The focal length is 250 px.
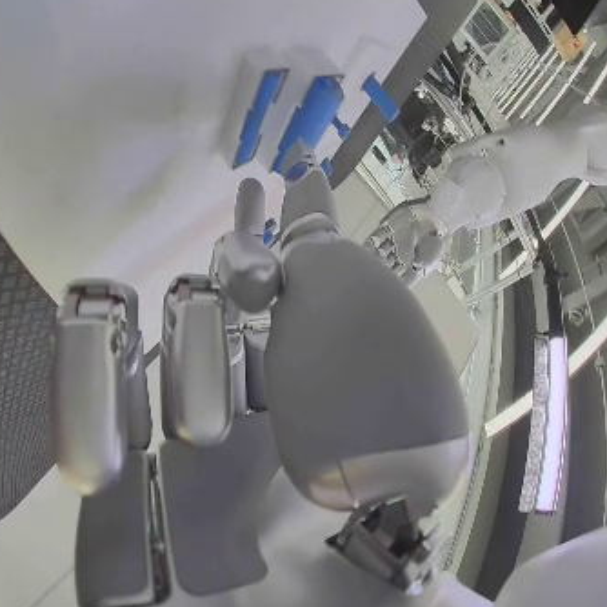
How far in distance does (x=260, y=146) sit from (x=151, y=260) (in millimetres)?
98

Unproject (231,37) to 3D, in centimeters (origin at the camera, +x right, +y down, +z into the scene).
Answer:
(-2.8, -8.5, 7.1)

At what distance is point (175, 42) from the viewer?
5.6 centimetres

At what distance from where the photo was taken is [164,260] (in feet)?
0.54

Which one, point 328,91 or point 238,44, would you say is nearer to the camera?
point 238,44

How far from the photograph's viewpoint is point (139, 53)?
1.93 inches

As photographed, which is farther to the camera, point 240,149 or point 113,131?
point 240,149

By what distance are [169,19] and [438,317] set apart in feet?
4.49

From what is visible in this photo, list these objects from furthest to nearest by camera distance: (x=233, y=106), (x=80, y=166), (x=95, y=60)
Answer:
(x=233, y=106) → (x=80, y=166) → (x=95, y=60)

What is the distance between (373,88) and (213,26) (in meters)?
0.19

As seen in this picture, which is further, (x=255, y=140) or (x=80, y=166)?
(x=255, y=140)

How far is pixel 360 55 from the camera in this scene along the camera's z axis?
0.16 m

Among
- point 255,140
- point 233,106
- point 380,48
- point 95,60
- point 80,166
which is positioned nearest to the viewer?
point 95,60

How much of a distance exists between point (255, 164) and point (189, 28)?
0.396 ft

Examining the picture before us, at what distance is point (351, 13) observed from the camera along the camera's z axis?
4.25 inches

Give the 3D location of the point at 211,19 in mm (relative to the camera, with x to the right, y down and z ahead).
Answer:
(-32, -80, 58)

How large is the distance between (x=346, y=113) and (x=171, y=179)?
0.707ft

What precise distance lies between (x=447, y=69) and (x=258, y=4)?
81.2 cm

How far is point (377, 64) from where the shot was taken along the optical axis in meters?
0.20

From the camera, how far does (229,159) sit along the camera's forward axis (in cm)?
13.0

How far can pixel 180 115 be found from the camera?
0.08m

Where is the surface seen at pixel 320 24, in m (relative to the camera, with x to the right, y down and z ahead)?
(0.012, -0.123, 0.099)

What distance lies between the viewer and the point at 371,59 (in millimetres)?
178
